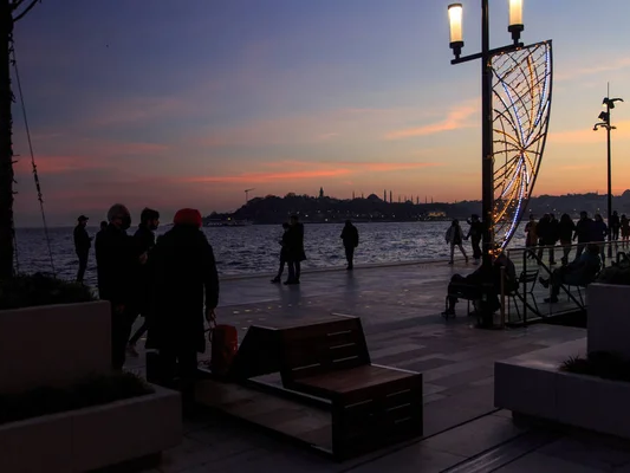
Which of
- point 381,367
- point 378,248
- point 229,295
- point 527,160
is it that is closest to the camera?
point 381,367

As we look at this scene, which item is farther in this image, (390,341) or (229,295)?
(229,295)

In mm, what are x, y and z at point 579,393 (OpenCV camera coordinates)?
(1887, 1117, 4782)

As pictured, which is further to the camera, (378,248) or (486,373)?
(378,248)

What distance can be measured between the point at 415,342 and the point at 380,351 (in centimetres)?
81

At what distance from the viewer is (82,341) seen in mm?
4275

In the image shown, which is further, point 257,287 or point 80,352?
point 257,287

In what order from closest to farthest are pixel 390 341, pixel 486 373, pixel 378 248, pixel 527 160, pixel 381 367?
pixel 381 367 < pixel 486 373 < pixel 390 341 < pixel 527 160 < pixel 378 248

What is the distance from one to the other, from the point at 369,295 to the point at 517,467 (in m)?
9.91

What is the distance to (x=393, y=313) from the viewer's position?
11.4 m

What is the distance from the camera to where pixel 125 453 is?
4.10 meters

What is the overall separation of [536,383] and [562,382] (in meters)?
0.22

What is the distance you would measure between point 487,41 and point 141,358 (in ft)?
23.0

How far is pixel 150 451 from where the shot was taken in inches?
166

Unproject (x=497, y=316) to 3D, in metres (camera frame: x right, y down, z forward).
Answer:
(2.90, 1.27, 10.67)

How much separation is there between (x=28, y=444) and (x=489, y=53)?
889cm

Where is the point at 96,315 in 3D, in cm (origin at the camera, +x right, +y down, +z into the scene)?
(-142, 51, 429)

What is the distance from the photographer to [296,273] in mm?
17228

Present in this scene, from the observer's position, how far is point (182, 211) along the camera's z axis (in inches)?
220

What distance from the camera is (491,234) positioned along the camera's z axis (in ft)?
34.3

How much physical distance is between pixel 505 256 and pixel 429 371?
3.77 metres

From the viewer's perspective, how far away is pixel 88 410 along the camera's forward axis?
13.0 feet

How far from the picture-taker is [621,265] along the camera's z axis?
17.9ft
